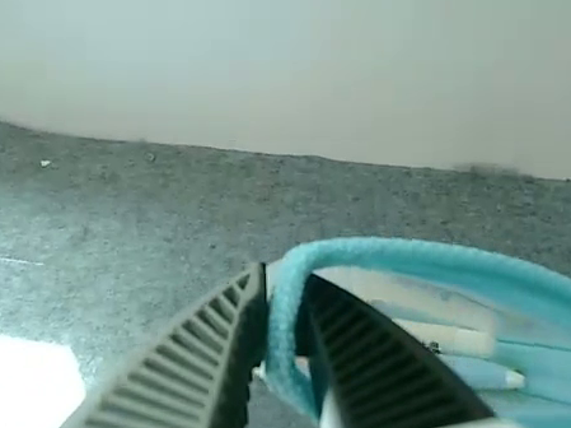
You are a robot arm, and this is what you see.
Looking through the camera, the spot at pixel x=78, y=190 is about 493 mm away.
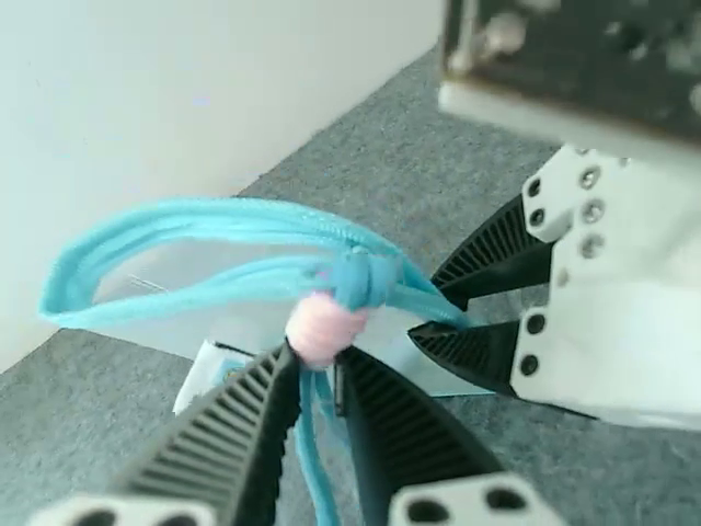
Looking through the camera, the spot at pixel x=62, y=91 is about 375 mm away.
